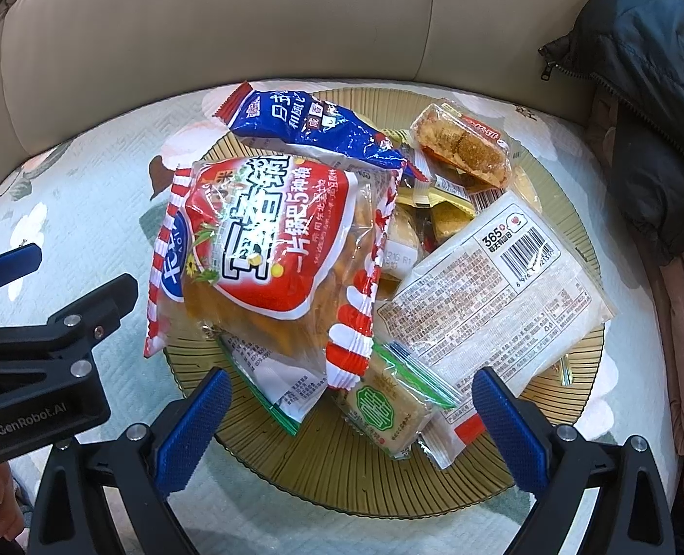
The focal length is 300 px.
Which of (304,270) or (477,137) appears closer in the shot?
(304,270)

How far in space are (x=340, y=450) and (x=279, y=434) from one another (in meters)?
0.029

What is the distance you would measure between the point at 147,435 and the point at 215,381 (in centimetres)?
3.2

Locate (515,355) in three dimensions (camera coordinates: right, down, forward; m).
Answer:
(0.080, 0.035, 0.117)

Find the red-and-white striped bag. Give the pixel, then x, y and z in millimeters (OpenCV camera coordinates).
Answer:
(272, 253), at (-21, -7, 90)

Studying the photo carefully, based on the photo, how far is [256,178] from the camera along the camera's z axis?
95mm

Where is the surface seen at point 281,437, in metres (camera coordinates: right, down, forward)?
(-0.027, 0.069, 0.114)

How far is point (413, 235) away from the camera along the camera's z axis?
0.153 metres

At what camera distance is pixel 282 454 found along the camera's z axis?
105 millimetres

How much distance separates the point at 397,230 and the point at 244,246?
8.6cm

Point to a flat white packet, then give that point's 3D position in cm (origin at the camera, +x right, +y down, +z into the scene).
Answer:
[490, 292], at (7.0, 0.6, 12.8)

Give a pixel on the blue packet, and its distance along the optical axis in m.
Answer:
(311, 127), 0.116 m

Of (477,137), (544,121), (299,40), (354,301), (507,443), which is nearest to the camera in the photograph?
(507,443)

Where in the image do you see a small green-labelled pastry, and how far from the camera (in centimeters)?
(384, 412), 11.7 centimeters

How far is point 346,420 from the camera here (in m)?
0.136

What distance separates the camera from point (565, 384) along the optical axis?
0.120 meters

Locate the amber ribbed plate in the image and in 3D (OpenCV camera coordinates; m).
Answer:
(350, 481), at (0.003, 0.085, 0.103)

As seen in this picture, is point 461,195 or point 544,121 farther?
point 544,121

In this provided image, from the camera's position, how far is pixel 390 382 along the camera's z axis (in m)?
0.112

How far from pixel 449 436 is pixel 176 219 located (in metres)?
0.145

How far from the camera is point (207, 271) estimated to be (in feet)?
0.291

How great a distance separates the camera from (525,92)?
0.292 metres

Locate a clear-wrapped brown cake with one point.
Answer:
(462,145)
